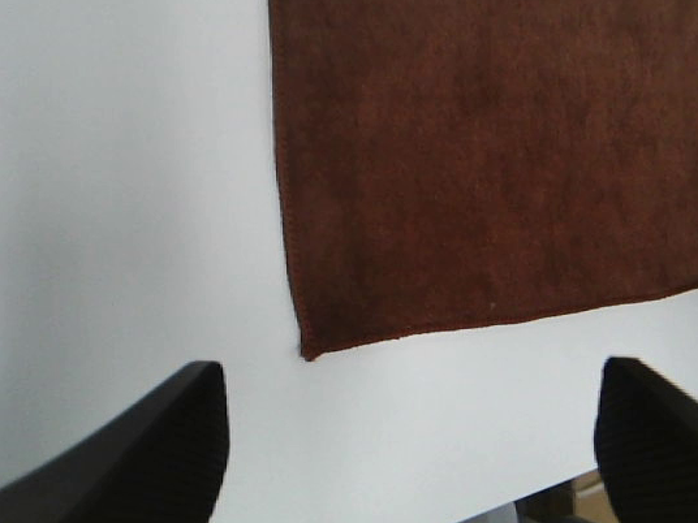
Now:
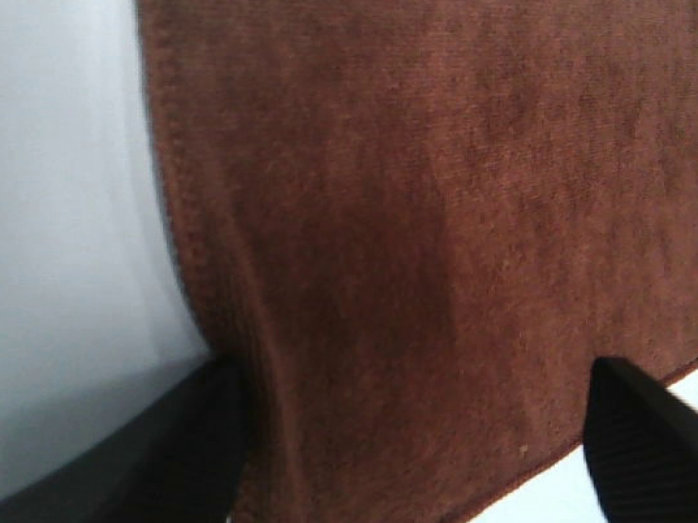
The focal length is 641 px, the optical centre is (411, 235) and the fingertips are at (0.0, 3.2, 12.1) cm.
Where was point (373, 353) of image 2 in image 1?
[385, 217]
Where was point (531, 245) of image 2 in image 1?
[497, 180]
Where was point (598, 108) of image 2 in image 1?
[550, 104]
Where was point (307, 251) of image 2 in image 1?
[348, 155]
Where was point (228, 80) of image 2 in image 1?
[310, 71]
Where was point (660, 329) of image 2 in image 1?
[618, 261]
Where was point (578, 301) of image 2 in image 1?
[538, 223]
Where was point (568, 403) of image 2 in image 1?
[529, 288]
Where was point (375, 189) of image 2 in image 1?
[388, 131]
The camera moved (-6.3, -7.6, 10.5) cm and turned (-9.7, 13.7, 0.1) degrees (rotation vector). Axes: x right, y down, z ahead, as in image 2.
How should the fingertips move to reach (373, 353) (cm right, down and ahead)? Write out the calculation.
In image 1: (385, 217)
Lens distortion: small
Corrected for the turn = (385, 217) rotated by (9.7, -13.7, -0.1) degrees = (224, 104)
Disparity in y = 104 - 353 = -249 px
Pixels from centre = 104 - 235 = -131 px
Depth = (focal length × move down - pixels from centre × move ahead) / disparity = (641 × (-7.6) - (-131) × 10.5) / (-249) = (-4871.6 - (-1375.5)) / (-249) = -3496.1 / (-249) = 14.0 cm
Right of the camera = (x - centre x) × depth / focal length = (373 - 411) × 14.0 / 641 = -0.8 cm
Down from the camera = (y - centre y) × depth / focal length = (353 - 235) × 14.0 / 641 = 2.6 cm
From the fingertips = (right, down, depth) - fingertips = (-0.8, 2.6, 14.0) - (0.0, 3.2, 12.1) = (-0.8, -0.6, 1.9) cm
Between the fingers? no
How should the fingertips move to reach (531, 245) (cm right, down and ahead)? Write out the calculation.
In image 1: (497, 180)
Lens distortion: small
Corrected for the turn = (497, 180) rotated by (9.7, -13.7, -0.1) degrees = (343, 68)
Disparity in x = 343 - 531 = -188 px
Pixels from centre = 343 - 411 = -68 px
Depth = (focal length × move right - pixels from centre × move ahead) / disparity = (641 × (-6.3) - (-68) × 10.5) / (-188) = (-4038.3 - (-714)) / (-188) = -3324.3 / (-188) = 17.7 cm
Right of the camera = (x - centre x) × depth / focal length = (531 - 411) × 17.7 / 641 = 3.3 cm
Down from the camera = (y - centre y) × depth / focal length = (245 - 235) × 17.7 / 641 = 0.3 cm
From the fingertips = (right, down, depth) - fingertips = (3.3, 0.3, 17.7) - (0.0, 3.2, 12.1) = (3.3, -2.9, 5.6) cm
Between the fingers? no
